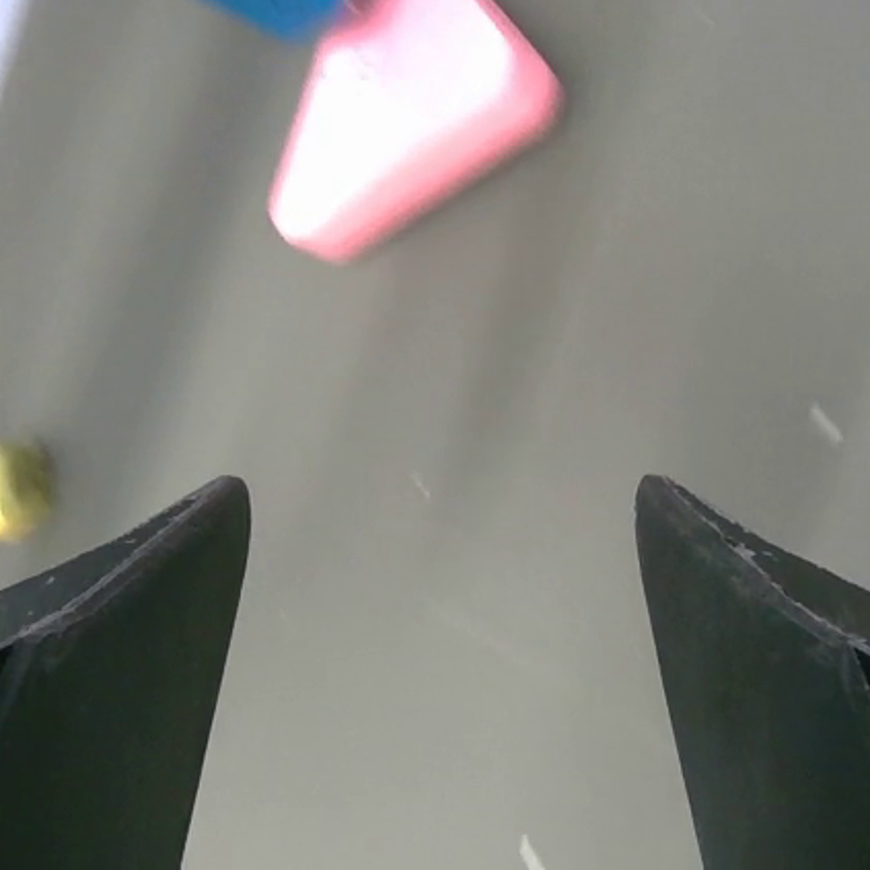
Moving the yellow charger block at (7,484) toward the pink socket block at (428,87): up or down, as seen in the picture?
Up
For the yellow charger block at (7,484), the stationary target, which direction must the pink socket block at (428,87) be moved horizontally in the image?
Left
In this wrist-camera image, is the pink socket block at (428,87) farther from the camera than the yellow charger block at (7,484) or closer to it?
Closer
